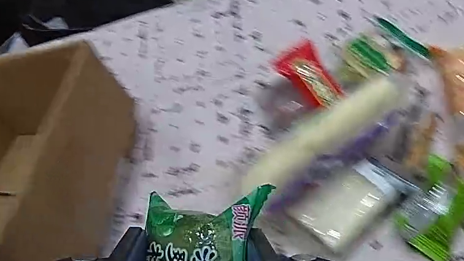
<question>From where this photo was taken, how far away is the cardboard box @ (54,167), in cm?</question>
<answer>Estimated at 28.0 centimeters.</answer>
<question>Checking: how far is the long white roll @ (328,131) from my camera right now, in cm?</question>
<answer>Its depth is about 26.5 centimeters.</answer>
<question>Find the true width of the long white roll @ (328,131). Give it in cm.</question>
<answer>roughly 2.5 centimeters</answer>
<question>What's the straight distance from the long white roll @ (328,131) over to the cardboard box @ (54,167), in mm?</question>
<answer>About 170 millimeters, straight-line.</answer>
